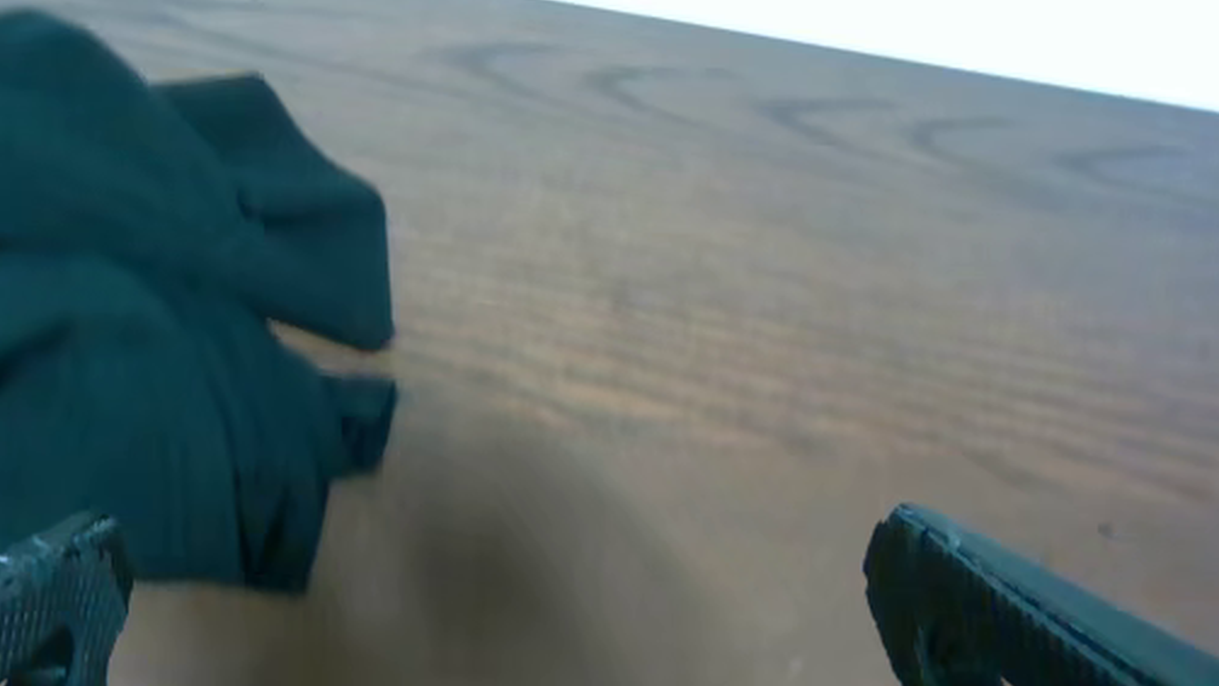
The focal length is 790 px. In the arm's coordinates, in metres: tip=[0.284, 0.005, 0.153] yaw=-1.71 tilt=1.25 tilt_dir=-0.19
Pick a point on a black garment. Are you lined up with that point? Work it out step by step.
Black garment: pixel (25, 231)
Going straight down, the gripper lands: below the picture
Gap right in the picture ~ -0.147 m
Gap up in the picture ~ 0.154 m
Picture right, in the arm's axes = (cos(yaw), sin(yaw)) = (cos(-1.71), sin(-1.71)) = (-0.139, -0.990)
Picture up, in the arm's axes = (-sin(yaw), cos(yaw)) = (0.990, -0.139)
Move = gap right * picture right + gap up * picture up = -0.147 * (-0.139, -0.990) + 0.154 * (0.990, -0.139) = (0.173, 0.124) m
New position = tip + move = (0.284, 0.005) + (0.173, 0.124) = (0.457, 0.129) m
Length of the move = sqrt(0.173**2 + 0.124**2) = 0.213 m
Lined up (within 0.02 m)? 0.213 >= 0.02, so no
